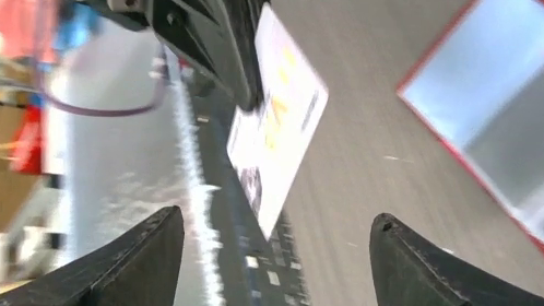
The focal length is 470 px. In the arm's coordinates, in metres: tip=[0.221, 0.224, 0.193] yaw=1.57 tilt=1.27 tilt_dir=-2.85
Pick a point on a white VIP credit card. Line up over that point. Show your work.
White VIP credit card: at (271, 132)
Where the gripper would land: (495, 257)
Offset right in the image ≈ -0.028 m
Offset up in the image ≈ 0.044 m
Image right, in the arm's axes = (cos(yaw), sin(yaw)) = (cos(1.57), sin(1.57)) = (0.001, 1.000)
Image up, in the arm's axes = (-sin(yaw), cos(yaw)) = (-1.000, 0.001)
Move = offset right × image right + offset up × image up = -0.028 × (0.001, 1.000) + 0.044 × (-1.000, 0.001) = (-0.044, -0.028) m
Target = tip + move = (0.221, 0.224) + (-0.044, -0.028) = (0.177, 0.196) m
Distance to move = √((-0.044)² + (-0.028)²) = 0.052 m
Lined up before moving (within 0.02 m)? 0.052 ≥ 0.02, so no
